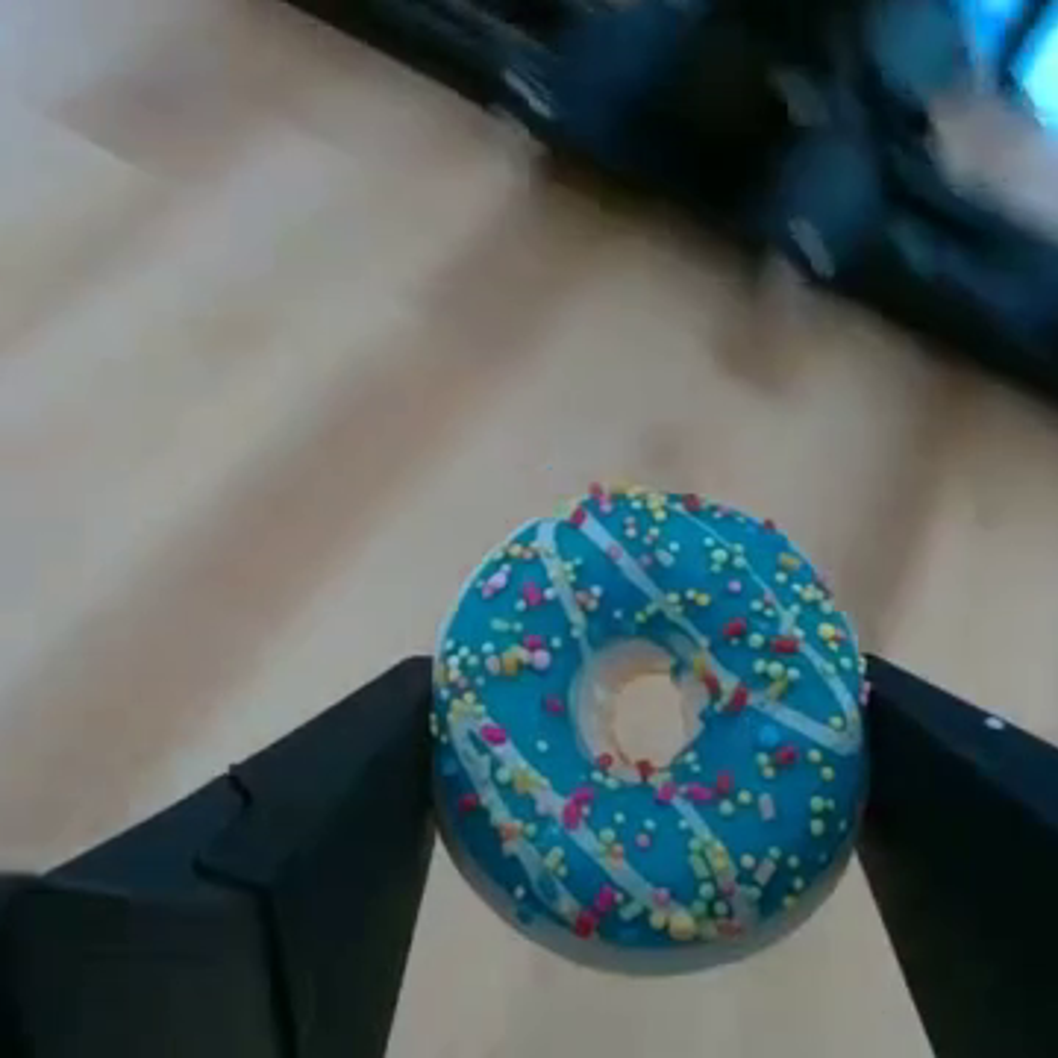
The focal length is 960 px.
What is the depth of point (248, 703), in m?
0.21
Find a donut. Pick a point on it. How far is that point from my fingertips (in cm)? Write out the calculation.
Where the fingertips would meet: pixel (647, 706), depth ~ 11.0 cm
Donut: pixel (653, 862), depth ~ 8.0 cm
Forward = object depth - fingertip depth = 8.0 - 11.0 = -3.0 cm
Right of the fingertips ~ -0.2 cm
Down from the fingertips ~ 0.8 cm
Distance = sqrt(forward**2 + right**2 + down**2) = sqrt((-3.0)**2 + (-0.2)**2 + 0.8**2) = 3.1 cm
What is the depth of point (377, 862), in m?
0.08
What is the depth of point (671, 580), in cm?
9.1
